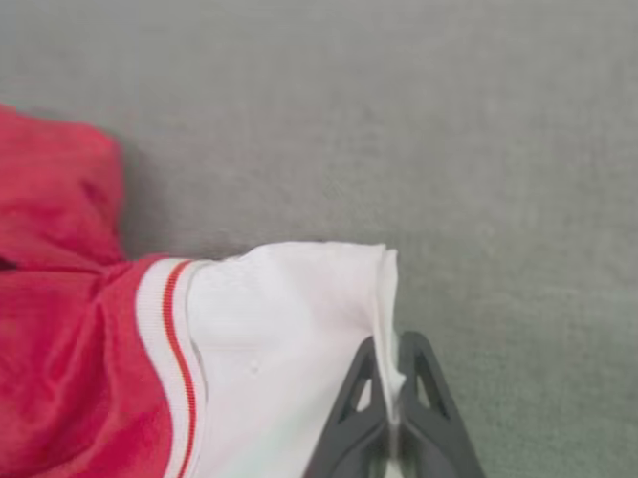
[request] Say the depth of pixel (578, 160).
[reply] 19.6 centimeters
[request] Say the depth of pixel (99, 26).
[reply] 31.6 centimeters
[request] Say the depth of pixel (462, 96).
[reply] 22.5 centimeters
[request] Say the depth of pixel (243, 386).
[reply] 14.9 centimeters
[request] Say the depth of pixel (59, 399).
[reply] 15.8 centimeters
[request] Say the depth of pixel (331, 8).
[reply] 27.4 centimeters
